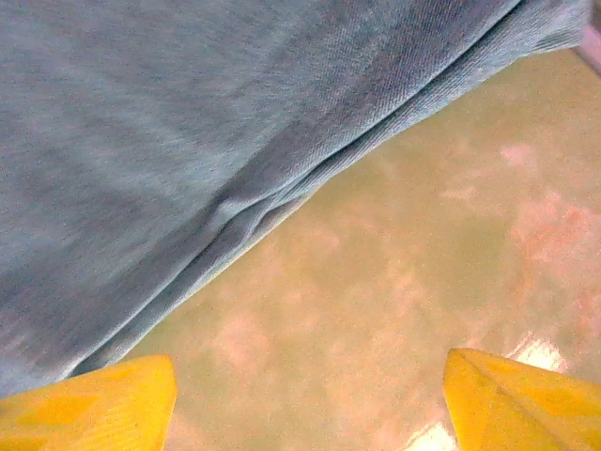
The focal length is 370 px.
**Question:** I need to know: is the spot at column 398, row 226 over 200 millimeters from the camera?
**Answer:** no

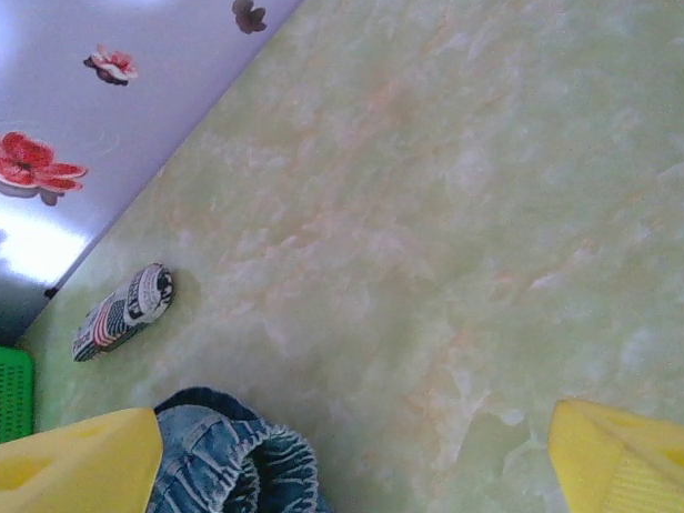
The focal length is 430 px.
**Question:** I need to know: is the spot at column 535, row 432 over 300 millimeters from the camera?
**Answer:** no

